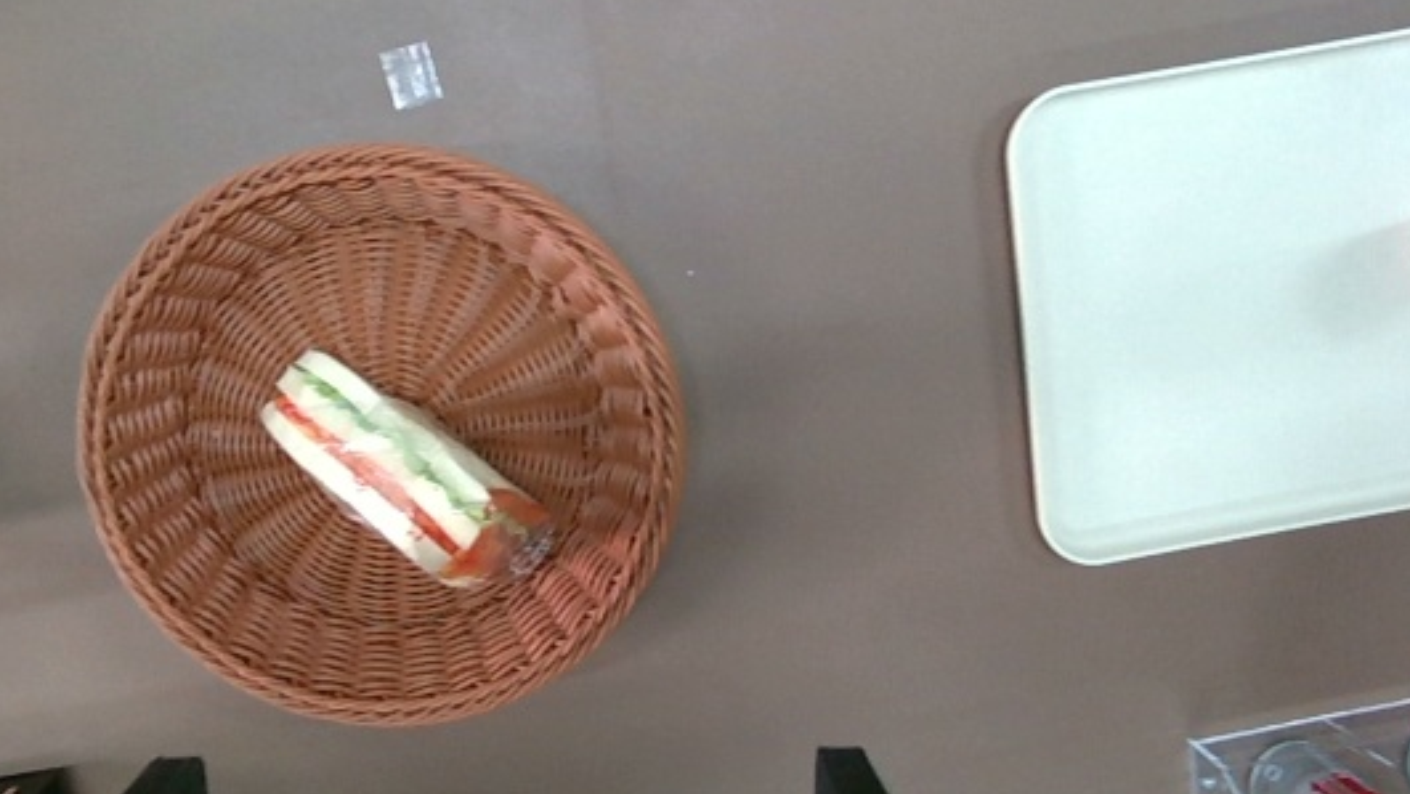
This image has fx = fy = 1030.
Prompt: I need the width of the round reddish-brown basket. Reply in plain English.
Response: About 29.4 cm, judging by the image.

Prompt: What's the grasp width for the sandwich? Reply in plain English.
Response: 5.4 cm wide.

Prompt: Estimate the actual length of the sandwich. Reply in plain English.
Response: Somewhere around 16.5 cm.

